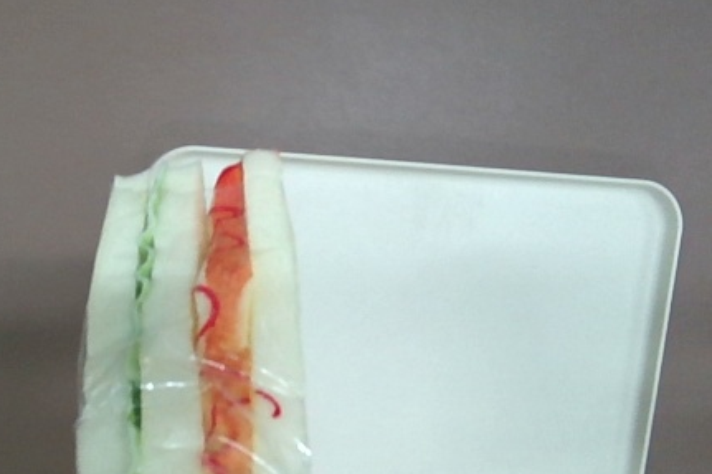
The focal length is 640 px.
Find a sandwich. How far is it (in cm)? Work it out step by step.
Position in the image: (194, 413)
Edges: (80, 413), (306, 413)
Size in pixels = 306 - 80 = 226 px
Real size ≈ 4.4 cm
Distance from the camera = focal length × real size / size in pixels = 640 × 4.4 / 226 = 12.5 cm
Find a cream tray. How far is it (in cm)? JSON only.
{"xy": [483, 347], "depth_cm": 46.1}
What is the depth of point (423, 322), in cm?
45.5
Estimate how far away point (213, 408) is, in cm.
12.0
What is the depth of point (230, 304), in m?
0.131
